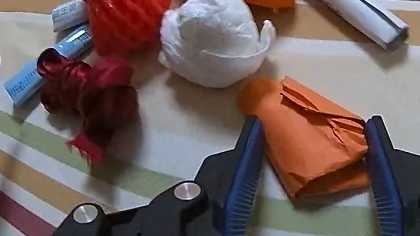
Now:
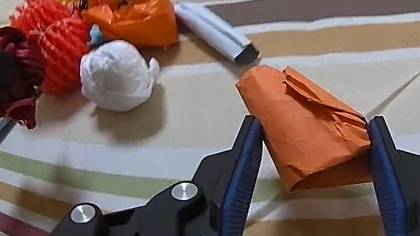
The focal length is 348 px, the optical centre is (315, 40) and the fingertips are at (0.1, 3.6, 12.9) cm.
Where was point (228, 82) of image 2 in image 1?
[370, 71]
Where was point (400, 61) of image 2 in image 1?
out of view
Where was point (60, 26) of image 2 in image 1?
out of view
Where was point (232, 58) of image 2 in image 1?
[382, 41]
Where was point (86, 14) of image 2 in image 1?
out of view
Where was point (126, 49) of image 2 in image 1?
out of view
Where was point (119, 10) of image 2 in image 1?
out of view
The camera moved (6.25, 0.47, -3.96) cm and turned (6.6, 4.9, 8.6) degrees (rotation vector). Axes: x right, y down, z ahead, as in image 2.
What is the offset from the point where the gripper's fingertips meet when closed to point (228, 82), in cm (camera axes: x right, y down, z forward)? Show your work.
Same point in image 1: (370, 71)
Lens distortion: small
With the camera's turn undone = (370, 71) rotated by (-6.6, -4.9, -8.6) degrees = (348, 105)
Disparity in x = 348 - 228 = 120 px
Pixels from centre = 348 - 315 = 33 px
Depth = (focal length * move right - pixels from centre * move ahead) / disparity = (348 * 6.25 - 33 * (-3.96)) / 120 = (2175 - (-130.68)) / 120 = 2305.68 / 120 = 19.2 cm
Right of the camera = (x - centre x) * depth / focal length = (228 - 315) * 19.2 / 348 = -4.8 cm
Down from the camera = (y - centre y) * depth / focal length = (82 - 40) * 19.2 / 348 = 2.3 cm
Offset = (right, down, depth) - fingertips = (-4.8, 2.3, 19.2) - (0.1, 3.6, 12.9) = (-4.9, -1.3, 6.3) cm
Between the fingers? no
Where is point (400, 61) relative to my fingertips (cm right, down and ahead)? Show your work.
Same point in image 1: out of view, so can't triangulate
Estimated depth: about 19.1 cm
Right of the camera = (x - centre x) * depth / focal length = (400 - 315) * 19.1 / 348 = 4.7 cm
Down from the camera = (y - centre y) * depth / focal length = (61 - 40) * 19.1 / 348 = 1.2 cm
Offset = (right, down, depth) - fingertips = (4.7, 1.2, 19.1) - (0.1, 3.6, 12.9) = (4.6, -2.4, 6.2) cm
Between the fingers? no
